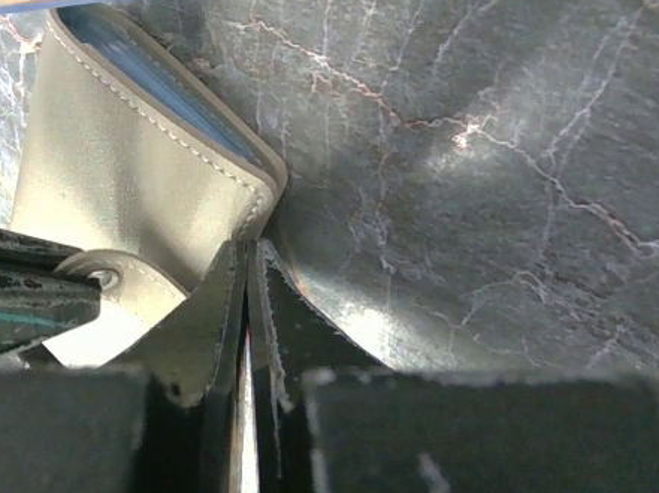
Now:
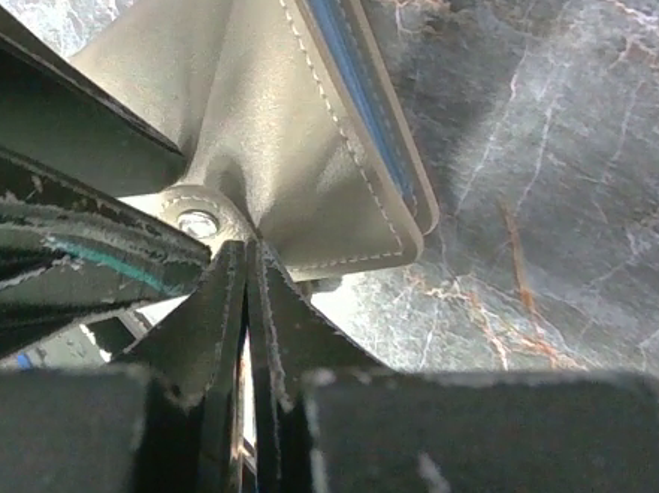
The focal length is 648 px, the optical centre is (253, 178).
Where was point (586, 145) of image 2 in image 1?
[309, 160]
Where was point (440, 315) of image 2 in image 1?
hidden
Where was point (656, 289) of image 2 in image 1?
[377, 269]
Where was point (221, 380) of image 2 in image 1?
on the gripper
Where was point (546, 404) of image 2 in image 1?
on the gripper
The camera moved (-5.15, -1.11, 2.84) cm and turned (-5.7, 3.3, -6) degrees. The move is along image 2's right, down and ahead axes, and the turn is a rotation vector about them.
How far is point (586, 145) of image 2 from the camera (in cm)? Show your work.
Match in image 1: (309, 160)
Lens distortion: small
With the camera's turn undone = (309, 160) rotated by (5.7, -3.3, 6) degrees = (277, 99)
Disparity in x = 277 − 586 = -309 px
Pixels from centre = 277 − 253 = 24 px
Depth = (focal length × move right − pixels from centre × move ahead) ÷ disparity = (648 × (-5.15) − 24 × 2.84) ÷ (-309) = (-3337.2 − 68.16) ÷ (-309) = -3405.36 ÷ (-309) = 11.0 cm
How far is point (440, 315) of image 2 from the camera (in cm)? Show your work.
Match in image 1: hidden, so can't triangulate
Depth by eye ≈ 13.9 cm
